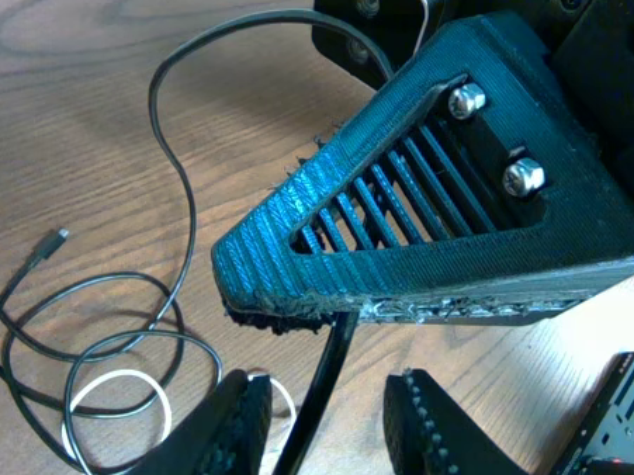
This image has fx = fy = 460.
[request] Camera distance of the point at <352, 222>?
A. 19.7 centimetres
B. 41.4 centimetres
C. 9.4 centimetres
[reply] C.
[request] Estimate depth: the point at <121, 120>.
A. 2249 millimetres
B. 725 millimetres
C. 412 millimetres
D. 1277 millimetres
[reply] C.
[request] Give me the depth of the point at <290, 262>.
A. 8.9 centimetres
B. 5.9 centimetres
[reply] A.
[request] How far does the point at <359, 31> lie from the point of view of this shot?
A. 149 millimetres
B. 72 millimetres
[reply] A.
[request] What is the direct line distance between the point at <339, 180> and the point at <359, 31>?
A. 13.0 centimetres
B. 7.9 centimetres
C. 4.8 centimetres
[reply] B.
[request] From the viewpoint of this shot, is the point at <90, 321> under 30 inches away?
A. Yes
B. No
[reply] A.
